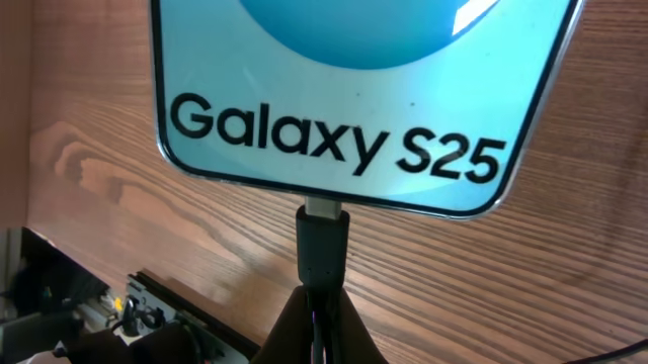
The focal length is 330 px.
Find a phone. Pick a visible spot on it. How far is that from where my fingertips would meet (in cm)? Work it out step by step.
Where the fingertips would meet: at (320, 301), depth ≈ 9.5 cm
Phone: at (353, 91), depth ≈ 5.8 cm
Ahead = object depth − fingertip depth = 5.8 − 9.5 = -3.7 cm
Right of the fingertips ≈ 0.6 cm
Down from the fingertips ≈ -5.1 cm
Total distance = √(ahead² + right² + down²) = √((-3.7)² + 0.6² + (-5.1)²) = 6.3 cm
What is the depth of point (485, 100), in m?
0.056
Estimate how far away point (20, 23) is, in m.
0.594
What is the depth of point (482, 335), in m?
0.259
